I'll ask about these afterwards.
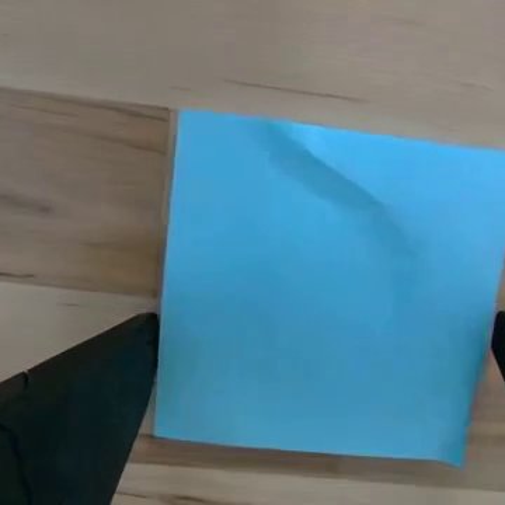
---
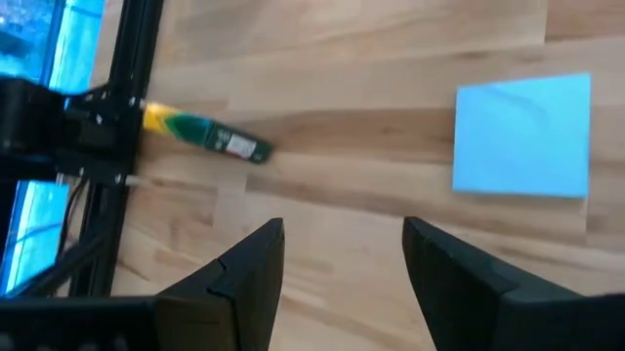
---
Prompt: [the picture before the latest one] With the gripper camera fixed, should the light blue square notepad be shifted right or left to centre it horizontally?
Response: Left.

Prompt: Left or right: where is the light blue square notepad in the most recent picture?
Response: Right.

